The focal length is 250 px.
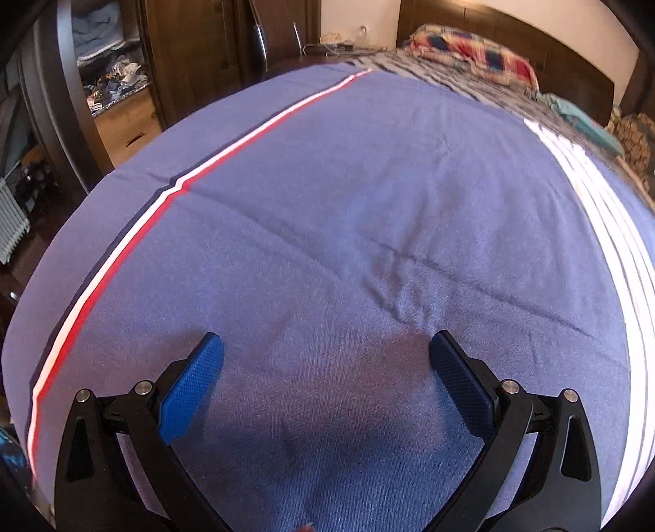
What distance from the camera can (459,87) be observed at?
50.4 cm

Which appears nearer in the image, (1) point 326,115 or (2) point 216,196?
(2) point 216,196

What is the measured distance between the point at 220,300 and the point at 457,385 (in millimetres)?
106

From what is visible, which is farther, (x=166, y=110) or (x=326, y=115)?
(x=166, y=110)

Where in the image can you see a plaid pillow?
(470, 49)

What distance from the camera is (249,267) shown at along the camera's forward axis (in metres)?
0.120

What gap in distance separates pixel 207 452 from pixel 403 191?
7.09 inches

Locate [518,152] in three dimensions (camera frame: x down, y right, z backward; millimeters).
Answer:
(-144, 245, -233)

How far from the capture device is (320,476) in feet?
0.221

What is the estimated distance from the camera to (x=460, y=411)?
0.232 ft

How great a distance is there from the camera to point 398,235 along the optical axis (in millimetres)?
135

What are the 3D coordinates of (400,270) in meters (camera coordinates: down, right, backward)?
(0.003, 0.036, -0.121)

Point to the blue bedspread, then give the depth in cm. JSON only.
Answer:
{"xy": [348, 213], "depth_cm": 14.4}

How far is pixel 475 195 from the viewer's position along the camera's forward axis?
163mm

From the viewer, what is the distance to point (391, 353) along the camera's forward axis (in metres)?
0.097

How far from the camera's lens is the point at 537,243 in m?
0.136

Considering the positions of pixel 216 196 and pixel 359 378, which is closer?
pixel 359 378

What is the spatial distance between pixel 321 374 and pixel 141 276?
0.109 meters
